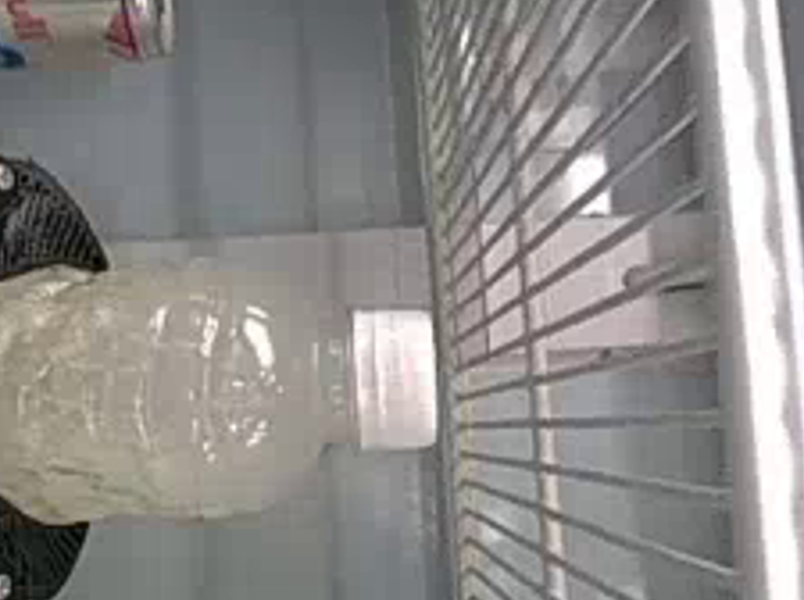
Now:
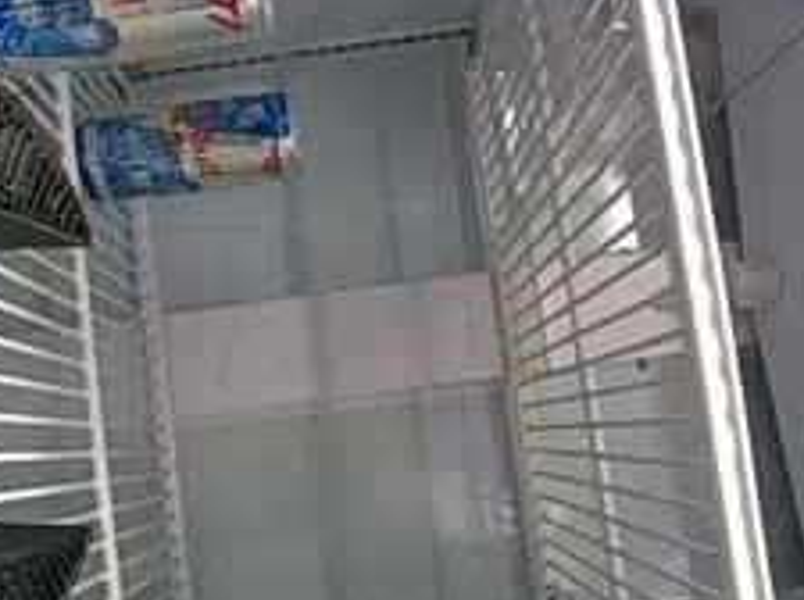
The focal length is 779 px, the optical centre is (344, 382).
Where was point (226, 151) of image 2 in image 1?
[58, 10]
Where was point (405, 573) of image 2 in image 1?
[294, 599]
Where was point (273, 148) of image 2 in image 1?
[121, 5]
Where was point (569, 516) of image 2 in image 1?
[503, 542]
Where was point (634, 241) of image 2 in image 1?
[606, 203]
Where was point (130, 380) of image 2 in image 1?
out of view
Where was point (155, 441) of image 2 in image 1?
out of view
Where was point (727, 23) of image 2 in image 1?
out of view
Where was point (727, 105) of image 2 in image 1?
hidden
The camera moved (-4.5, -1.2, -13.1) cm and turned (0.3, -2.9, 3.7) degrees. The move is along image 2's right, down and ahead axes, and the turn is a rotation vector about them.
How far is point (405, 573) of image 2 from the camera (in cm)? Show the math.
Same point in image 1: (294, 599)
Lens distortion: small
Without the rotation = (294, 599) rotated by (-0.3, 2.9, -3.7) degrees = (348, 605)
Disparity in x = 348 - 405 = -57 px
Pixels from centre = 348 - 344 = 4 px
Depth = (focal length · move right - pixels from centre · move ahead) / disparity = (779 · (-4.5) - 4 · (-13.1)) / (-57) = (-3505.5 - (-52.4)) / (-57) = -3453.1 / (-57) = 60.6 cm
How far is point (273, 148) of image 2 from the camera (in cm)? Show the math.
Same point in image 1: (121, 5)
Lens distortion: small
Without the rotation = (121, 5) rotated by (-0.3, 2.9, -3.7) degrees = (140, 29)
Disparity in x = 140 - 273 = -133 px
Pixels from centre = 140 - 344 = -204 px
Depth = (focal length · move right - pixels from centre · move ahead) / disparity = (779 · (-4.5) - (-204) · (-13.1)) / (-133) = (-3505.5 - 2672.4) / (-133) = -6177.9 / (-133) = 46.5 cm
